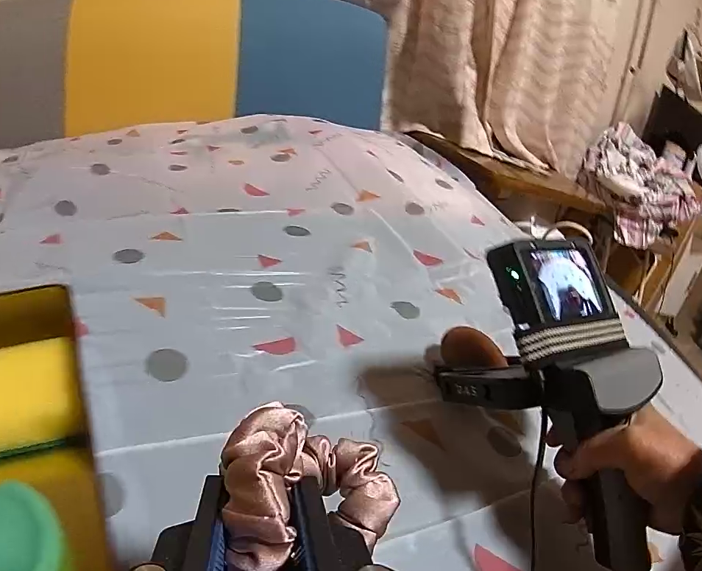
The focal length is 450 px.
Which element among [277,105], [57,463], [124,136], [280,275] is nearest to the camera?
[57,463]

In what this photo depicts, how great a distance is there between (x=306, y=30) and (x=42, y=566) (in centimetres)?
110.9

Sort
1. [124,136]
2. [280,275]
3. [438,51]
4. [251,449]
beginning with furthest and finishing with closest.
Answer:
[438,51], [124,136], [280,275], [251,449]

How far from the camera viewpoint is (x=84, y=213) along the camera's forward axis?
18.94 inches

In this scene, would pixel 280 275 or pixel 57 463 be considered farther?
pixel 280 275

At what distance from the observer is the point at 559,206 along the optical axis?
125.8cm

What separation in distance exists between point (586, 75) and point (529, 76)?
1.041ft

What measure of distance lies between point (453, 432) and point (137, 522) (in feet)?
0.750

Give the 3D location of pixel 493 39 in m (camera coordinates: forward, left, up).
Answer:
(1.120, -0.434, 0.711)

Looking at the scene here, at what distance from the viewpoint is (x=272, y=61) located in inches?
37.36

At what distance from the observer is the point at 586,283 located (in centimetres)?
27.1

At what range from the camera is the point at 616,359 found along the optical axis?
23.1 cm

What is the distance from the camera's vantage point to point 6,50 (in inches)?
26.97

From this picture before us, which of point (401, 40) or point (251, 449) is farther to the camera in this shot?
point (401, 40)

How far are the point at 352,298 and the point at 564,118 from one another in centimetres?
139.8

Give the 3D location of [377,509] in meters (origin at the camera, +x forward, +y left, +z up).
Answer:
(0.102, -0.008, -0.054)

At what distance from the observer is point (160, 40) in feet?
2.725

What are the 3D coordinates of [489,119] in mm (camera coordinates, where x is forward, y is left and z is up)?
(1254, -427, 502)

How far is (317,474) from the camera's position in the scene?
10.6 cm

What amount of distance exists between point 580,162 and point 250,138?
4.585ft

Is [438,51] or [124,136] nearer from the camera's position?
[124,136]

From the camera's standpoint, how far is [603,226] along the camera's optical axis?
1.633 meters

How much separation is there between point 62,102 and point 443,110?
0.979 meters
